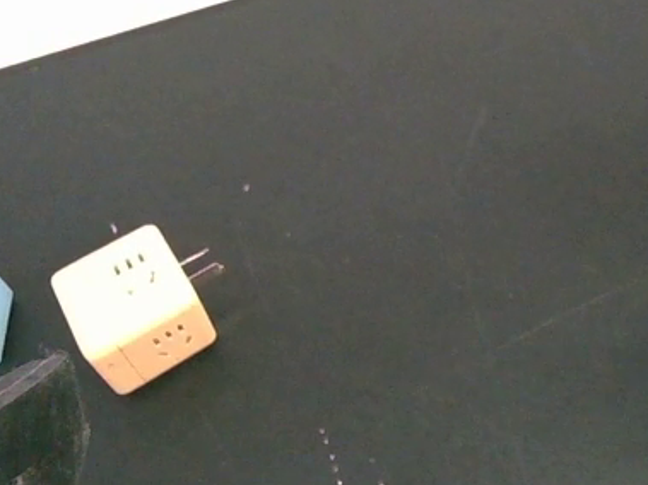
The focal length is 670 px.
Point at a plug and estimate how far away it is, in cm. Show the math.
Pixel: (130, 303)
Opposite edges: (114, 242), (180, 361)
Size in pixels = sqrt((180 - 114)^2 + (361 - 242)^2) = 136 px
Real size: about 7.1 cm
Depth = focal length * real size / size in pixels = 670 * 7.1 / 136 = 35.0 cm
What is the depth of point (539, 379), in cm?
35.0
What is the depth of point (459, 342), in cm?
36.5
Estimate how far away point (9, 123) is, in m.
0.482
